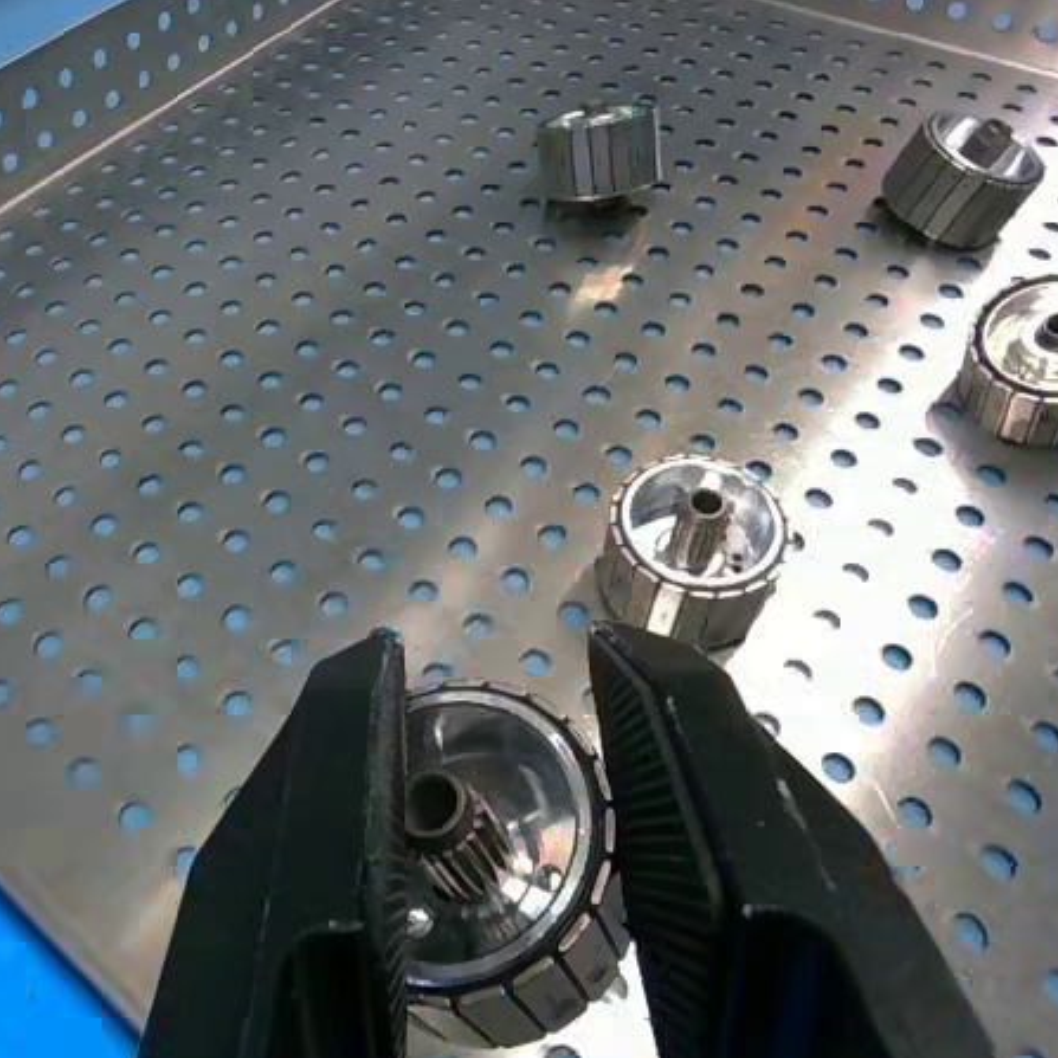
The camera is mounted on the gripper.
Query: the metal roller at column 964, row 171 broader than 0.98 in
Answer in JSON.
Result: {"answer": true}
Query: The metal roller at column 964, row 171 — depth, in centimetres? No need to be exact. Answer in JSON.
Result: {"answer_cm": 25}
